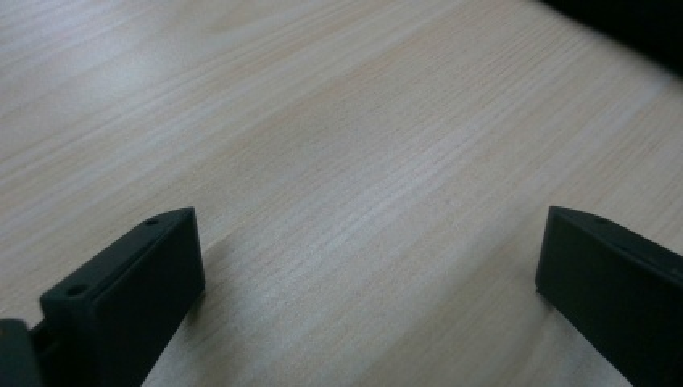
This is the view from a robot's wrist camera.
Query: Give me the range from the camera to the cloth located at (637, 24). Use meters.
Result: approx. 0.148 meters
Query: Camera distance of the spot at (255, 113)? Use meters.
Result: approx. 0.129 meters
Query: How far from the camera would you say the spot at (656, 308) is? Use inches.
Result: approx. 2.4 inches
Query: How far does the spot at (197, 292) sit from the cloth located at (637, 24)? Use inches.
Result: approx. 7.8 inches
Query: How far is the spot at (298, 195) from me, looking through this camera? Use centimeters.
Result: approx. 11.3 centimeters
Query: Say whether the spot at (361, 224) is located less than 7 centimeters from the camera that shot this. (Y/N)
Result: N
